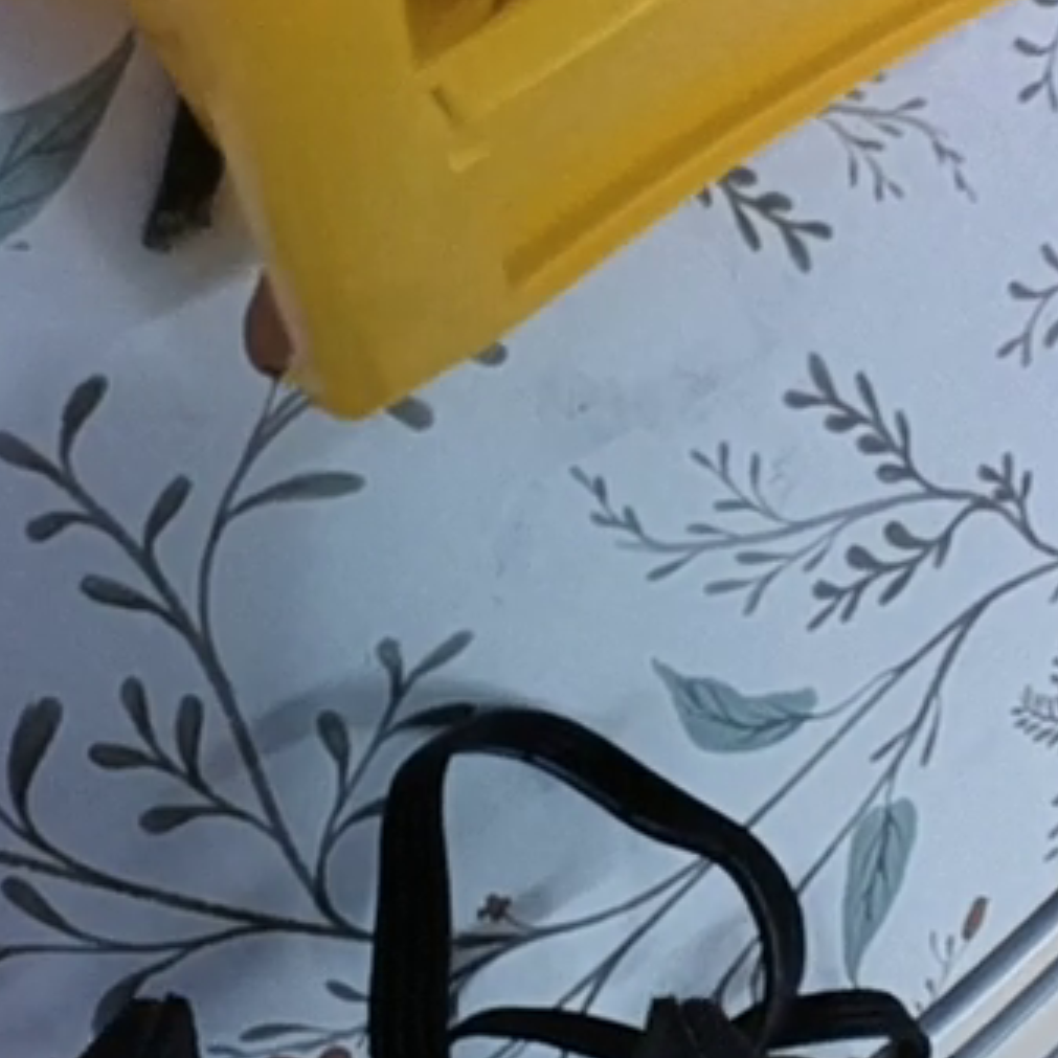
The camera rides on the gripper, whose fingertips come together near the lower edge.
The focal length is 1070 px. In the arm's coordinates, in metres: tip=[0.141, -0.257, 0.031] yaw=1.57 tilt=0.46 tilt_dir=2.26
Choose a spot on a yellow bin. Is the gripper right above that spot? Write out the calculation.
Yellow bin: pixel (431, 205)
Going straight down, the gripper lands at: (333, 905)
Gap right in the image: about -0.005 m, after correcting for the viewing angle (in raw pixels, the point is right of the landing spot)
Gap up in the image: about 0.074 m
Image right, in the arm's axes = (cos(yaw), sin(yaw)) = (cos(1.57), sin(1.57)) = (0.001, 1.000)
Image up, in the arm's axes = (-sin(yaw), cos(yaw)) = (-1.000, 0.001)
Move = gap right * image right + gap up * image up = -0.005 * (0.001, 1.000) + 0.074 * (-1.000, 0.001) = (-0.074, -0.005) m
New position = tip + move = (0.141, -0.257) + (-0.074, -0.005) = (0.067, -0.262) m
Distance to move = sqrt((-0.074)^2 + (-0.005)^2) = 0.074 m
Lined up (within 0.02 m)? 0.074 >= 0.02, so no
